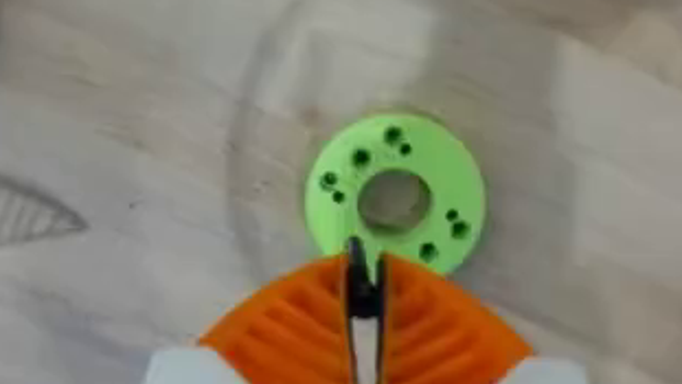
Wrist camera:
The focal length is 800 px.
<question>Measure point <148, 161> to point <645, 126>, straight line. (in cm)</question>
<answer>The straight-line distance between point <148, 161> and point <645, 126> is 25.3cm.</answer>
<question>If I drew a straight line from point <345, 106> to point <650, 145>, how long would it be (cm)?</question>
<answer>As the crow flies, point <345, 106> to point <650, 145> is 15.5cm.</answer>
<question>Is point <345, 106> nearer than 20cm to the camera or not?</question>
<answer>nope</answer>
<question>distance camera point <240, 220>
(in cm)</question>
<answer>Relative to the camera, point <240, 220> sits at a depth of 41.9cm.</answer>
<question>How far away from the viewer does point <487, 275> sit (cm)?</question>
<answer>Point <487, 275> lies at roughly 42.1cm from the camera.</answer>
